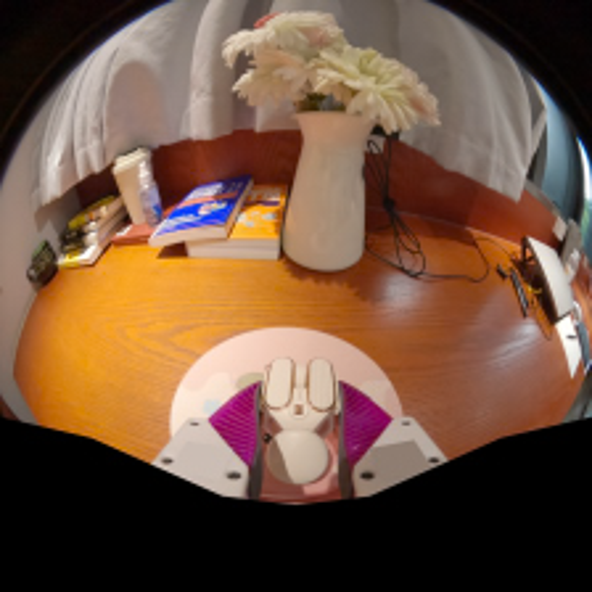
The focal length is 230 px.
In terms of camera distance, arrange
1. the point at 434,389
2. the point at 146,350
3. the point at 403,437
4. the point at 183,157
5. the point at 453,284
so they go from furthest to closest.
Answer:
the point at 183,157 > the point at 453,284 > the point at 146,350 > the point at 434,389 > the point at 403,437

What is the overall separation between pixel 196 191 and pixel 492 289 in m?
0.643

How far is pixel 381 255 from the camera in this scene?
369mm

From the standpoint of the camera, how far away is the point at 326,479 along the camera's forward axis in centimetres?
14.8

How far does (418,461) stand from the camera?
0.198 ft

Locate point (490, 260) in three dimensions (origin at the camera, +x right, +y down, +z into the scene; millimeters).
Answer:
(457, -82, 392)

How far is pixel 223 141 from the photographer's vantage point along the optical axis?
0.387 m

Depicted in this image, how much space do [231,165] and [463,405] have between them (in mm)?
583

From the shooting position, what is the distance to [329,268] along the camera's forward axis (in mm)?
323

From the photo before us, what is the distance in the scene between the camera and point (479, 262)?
379mm

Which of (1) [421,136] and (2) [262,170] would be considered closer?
(1) [421,136]

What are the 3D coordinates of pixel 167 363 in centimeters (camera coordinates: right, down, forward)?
(-14.7, 7.8, 22.6)

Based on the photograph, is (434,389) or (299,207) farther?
(299,207)

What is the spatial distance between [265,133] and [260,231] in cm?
23.5

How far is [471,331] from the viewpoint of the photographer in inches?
10.36

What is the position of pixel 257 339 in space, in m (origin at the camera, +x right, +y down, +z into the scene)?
(-0.043, 0.049, 0.252)

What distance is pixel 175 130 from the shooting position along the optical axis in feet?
1.043

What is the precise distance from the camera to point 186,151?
15.50 inches

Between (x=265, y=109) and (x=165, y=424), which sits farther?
(x=265, y=109)

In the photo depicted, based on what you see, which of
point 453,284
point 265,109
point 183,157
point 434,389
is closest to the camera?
point 434,389

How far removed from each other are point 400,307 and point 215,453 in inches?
11.17

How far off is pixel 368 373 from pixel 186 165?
533 mm

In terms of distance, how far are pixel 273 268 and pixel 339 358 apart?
165 mm
